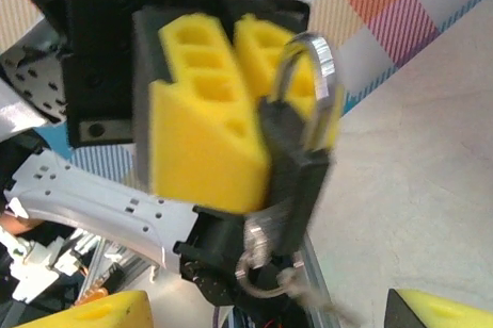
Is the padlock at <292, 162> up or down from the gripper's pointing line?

Move up.

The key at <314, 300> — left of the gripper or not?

No.

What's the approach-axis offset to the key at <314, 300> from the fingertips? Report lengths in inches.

10.4in more.

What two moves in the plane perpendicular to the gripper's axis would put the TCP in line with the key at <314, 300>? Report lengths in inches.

Move the gripper 2.1in to the right and 10.5in down.

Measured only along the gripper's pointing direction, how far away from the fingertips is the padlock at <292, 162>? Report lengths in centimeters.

Approx. 1.4cm.

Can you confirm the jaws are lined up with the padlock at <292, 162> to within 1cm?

No.

